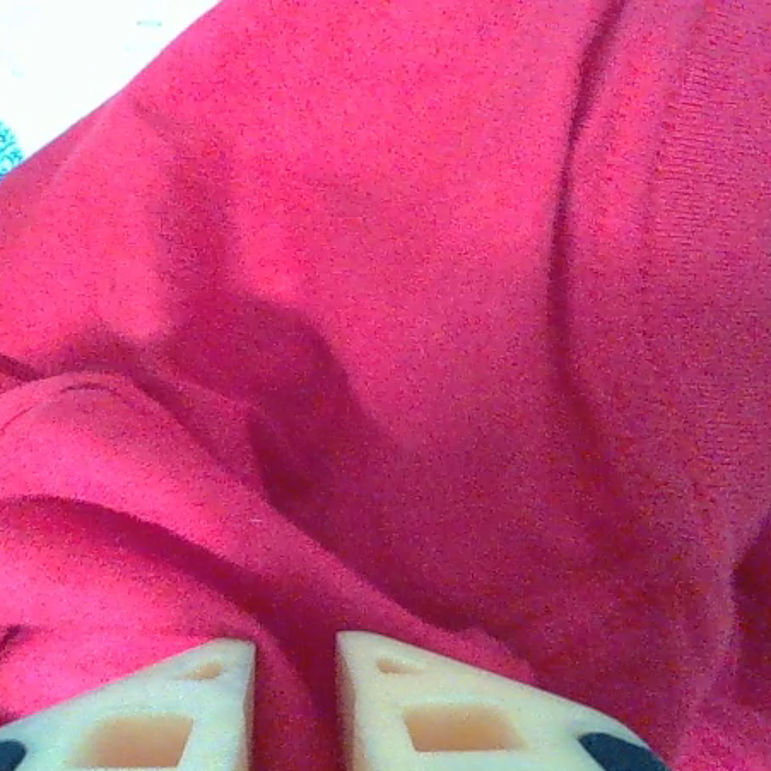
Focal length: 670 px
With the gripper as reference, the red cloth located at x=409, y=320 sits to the right.
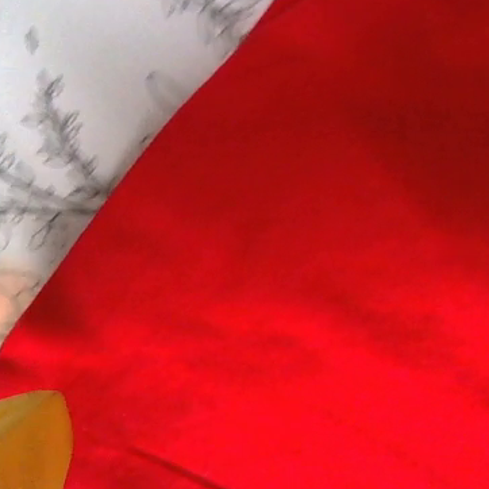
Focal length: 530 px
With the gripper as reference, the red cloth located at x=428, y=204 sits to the right.
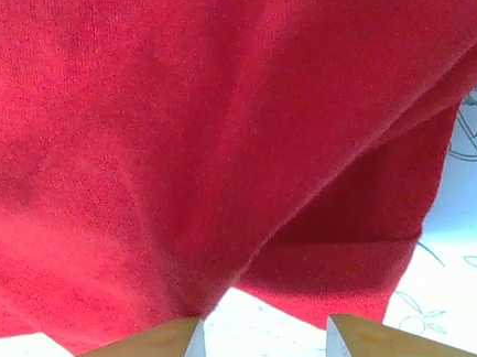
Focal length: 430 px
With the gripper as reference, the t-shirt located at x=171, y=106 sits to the left.
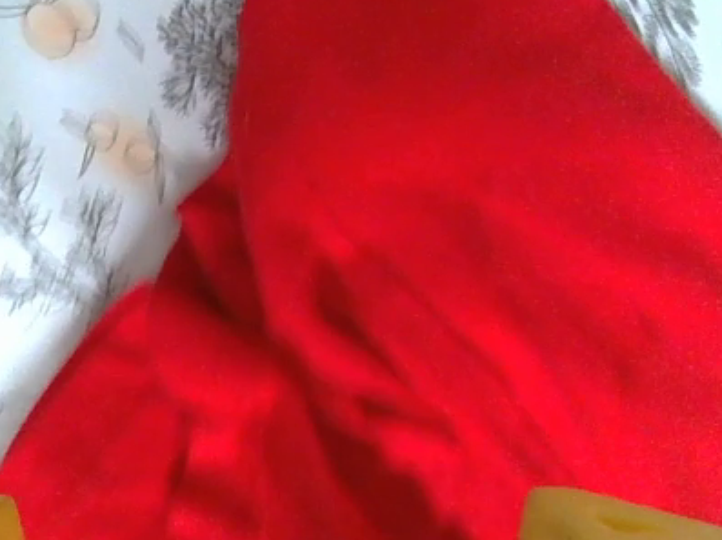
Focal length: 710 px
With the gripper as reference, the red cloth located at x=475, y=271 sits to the right.
